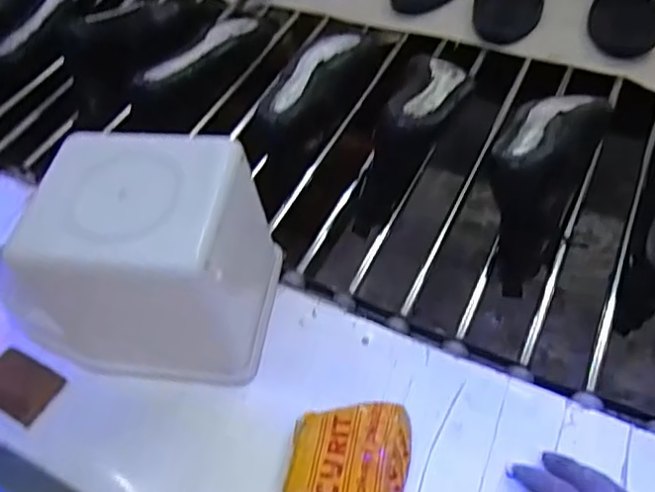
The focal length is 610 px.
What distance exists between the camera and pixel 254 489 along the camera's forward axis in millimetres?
458

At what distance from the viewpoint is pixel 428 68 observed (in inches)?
27.56

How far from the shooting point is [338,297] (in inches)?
23.34

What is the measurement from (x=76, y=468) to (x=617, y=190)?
2.287 ft

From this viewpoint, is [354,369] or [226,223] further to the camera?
[354,369]

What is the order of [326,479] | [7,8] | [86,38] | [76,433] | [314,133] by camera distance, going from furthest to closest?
[7,8] > [86,38] > [314,133] > [76,433] > [326,479]

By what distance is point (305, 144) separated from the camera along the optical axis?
0.724 m

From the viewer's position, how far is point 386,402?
48.1cm

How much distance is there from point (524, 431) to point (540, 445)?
15mm

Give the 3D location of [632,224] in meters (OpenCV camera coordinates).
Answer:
(0.308, -0.022, 0.615)

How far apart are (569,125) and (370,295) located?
0.312 m

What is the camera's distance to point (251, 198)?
49.1 cm

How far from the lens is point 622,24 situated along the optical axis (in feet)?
2.607

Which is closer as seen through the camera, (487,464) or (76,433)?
(487,464)

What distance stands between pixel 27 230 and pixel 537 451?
15.87 inches

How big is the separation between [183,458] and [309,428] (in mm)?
103

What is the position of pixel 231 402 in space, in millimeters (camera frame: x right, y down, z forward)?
(-79, 128, 500)

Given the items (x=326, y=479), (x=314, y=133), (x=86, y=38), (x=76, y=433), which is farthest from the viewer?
(x=86, y=38)

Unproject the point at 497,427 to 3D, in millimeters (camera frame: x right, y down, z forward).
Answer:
(131, 140, 471)

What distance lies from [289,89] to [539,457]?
1.512 feet

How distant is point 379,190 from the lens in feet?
2.082

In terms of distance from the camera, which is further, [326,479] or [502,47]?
[502,47]

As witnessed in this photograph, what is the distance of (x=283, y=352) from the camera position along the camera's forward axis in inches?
20.56
